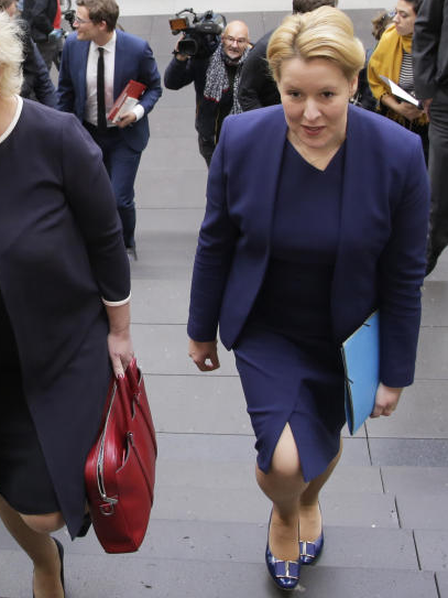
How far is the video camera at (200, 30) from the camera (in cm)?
610.2
